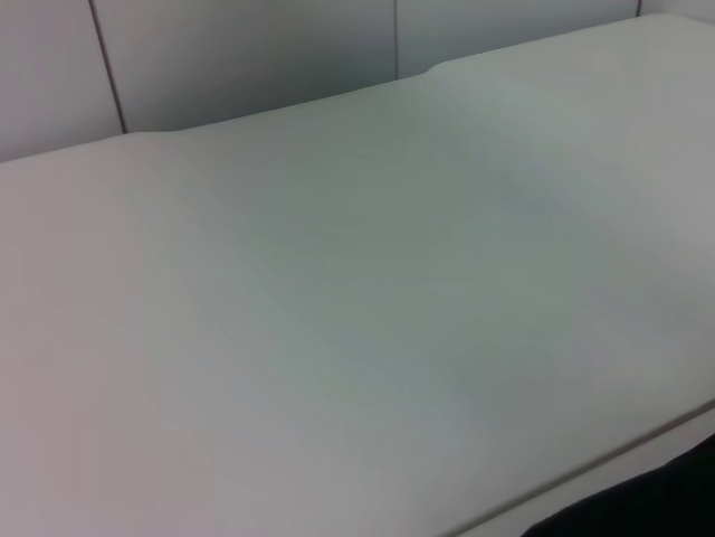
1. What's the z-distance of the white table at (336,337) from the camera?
The camera's distance to the white table at (336,337) comes out to 0.437m.
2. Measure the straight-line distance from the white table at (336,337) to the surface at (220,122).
Taking depth into account, the white table at (336,337) and the surface at (220,122) are 0.392m apart.
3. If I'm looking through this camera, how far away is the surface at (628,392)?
Judging by eye, the surface at (628,392) is 0.380m from the camera.
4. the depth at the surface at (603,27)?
The surface at (603,27) lies at roughly 0.925m from the camera.
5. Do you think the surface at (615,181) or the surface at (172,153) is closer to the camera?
Between the surface at (615,181) and the surface at (172,153), the one more in the foreground is the surface at (615,181).
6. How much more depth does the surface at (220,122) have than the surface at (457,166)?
Along the optical axis, the surface at (220,122) lies beyond the surface at (457,166) by 0.124m.
